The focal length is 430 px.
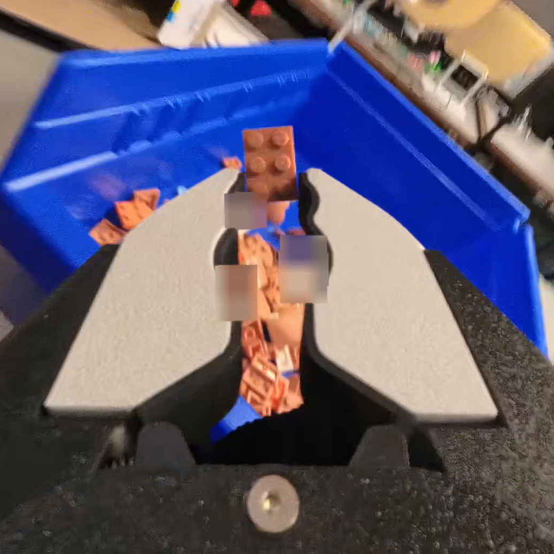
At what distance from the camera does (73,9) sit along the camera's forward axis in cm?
31.1

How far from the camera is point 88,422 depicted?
6.6 cm

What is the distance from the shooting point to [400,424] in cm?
6.8

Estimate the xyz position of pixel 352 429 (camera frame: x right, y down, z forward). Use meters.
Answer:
(0.012, 0.024, 0.077)

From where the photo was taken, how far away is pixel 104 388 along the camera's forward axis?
0.227ft

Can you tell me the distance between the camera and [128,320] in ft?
0.259

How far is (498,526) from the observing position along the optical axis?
0.055m

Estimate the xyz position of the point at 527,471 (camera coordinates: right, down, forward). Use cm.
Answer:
(3.3, 2.5, 6.3)

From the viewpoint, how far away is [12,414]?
0.216ft

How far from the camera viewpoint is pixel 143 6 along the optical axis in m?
0.376

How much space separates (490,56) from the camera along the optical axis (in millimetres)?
1504
